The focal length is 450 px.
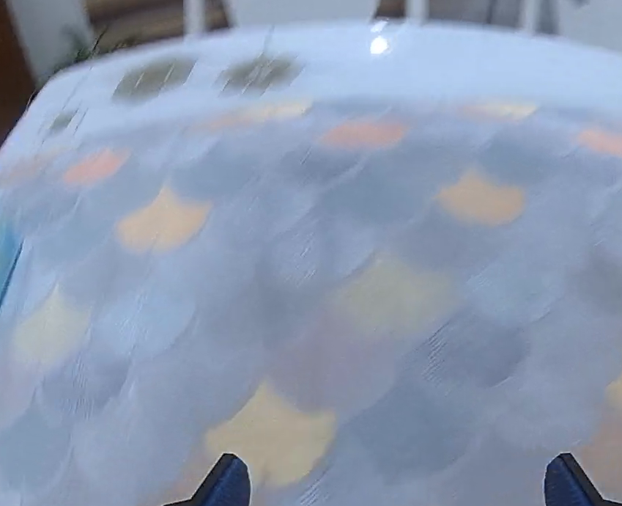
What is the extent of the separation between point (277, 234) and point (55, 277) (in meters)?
0.14

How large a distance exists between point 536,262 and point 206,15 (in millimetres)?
659

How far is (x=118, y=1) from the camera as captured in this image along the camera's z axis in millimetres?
1470

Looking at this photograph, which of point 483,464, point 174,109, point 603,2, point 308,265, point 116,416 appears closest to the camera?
point 483,464

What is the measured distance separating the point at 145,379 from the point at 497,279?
18.5 centimetres

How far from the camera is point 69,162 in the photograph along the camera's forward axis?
32.1 centimetres

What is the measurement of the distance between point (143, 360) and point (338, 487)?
11.2 centimetres

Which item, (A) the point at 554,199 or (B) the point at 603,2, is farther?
(B) the point at 603,2

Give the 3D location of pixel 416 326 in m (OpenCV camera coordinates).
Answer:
(0.050, 0.035, 0.209)

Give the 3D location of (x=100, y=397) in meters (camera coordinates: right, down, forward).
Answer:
(-0.107, 0.064, 0.198)

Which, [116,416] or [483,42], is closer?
[116,416]

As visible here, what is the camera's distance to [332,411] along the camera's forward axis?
18.6 cm

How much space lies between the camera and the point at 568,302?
0.695ft

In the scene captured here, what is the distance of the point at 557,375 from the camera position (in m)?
0.19

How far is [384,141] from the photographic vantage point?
0.29 m

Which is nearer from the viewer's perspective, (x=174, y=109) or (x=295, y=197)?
(x=295, y=197)

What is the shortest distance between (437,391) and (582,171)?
0.20 m

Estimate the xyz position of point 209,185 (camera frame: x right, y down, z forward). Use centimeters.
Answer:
(-6.4, -4.3, 27.8)

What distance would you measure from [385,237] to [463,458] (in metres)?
0.12

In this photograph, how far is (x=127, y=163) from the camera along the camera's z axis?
0.30m

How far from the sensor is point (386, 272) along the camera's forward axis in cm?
23.0

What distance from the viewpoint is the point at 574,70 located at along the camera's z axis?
41.0cm

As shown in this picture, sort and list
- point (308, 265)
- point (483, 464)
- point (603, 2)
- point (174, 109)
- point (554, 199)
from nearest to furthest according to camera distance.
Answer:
1. point (483, 464)
2. point (308, 265)
3. point (554, 199)
4. point (174, 109)
5. point (603, 2)
